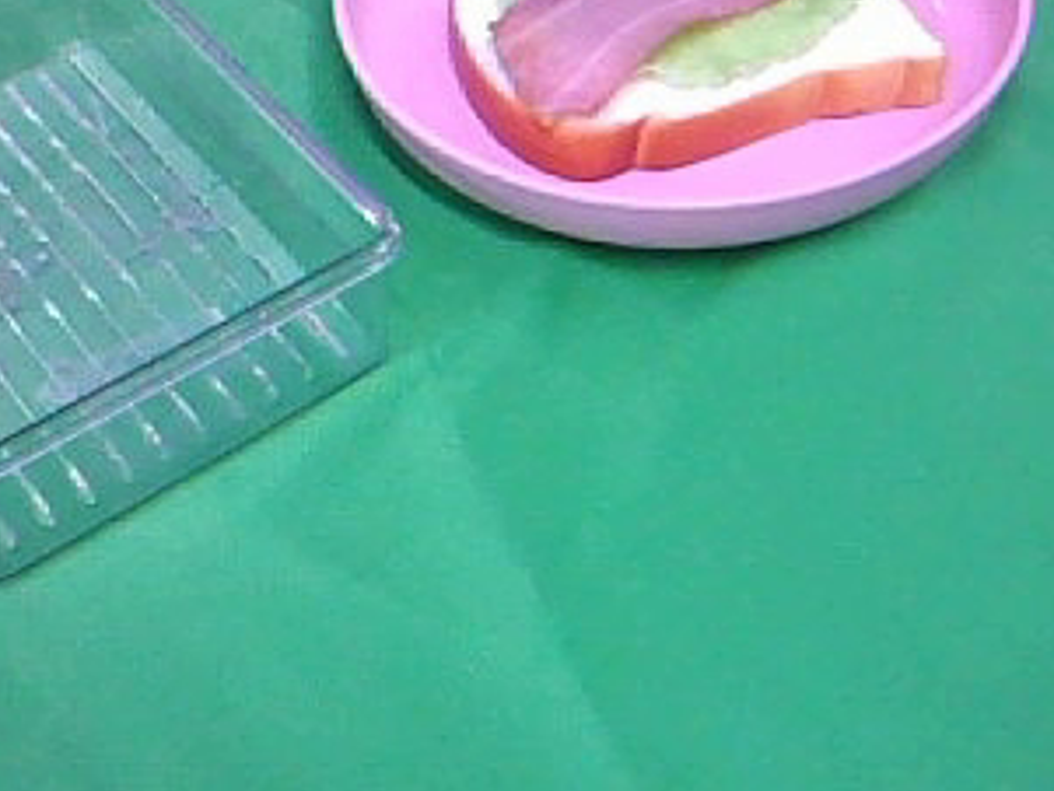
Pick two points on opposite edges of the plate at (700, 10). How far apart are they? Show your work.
Real span ≈ 20.7 cm
Edges: (334, 10), (1031, 10)
Apparent span = 1031 - 334 = 697 px
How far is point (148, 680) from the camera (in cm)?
40.6
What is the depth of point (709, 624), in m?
0.411
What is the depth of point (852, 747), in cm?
39.0
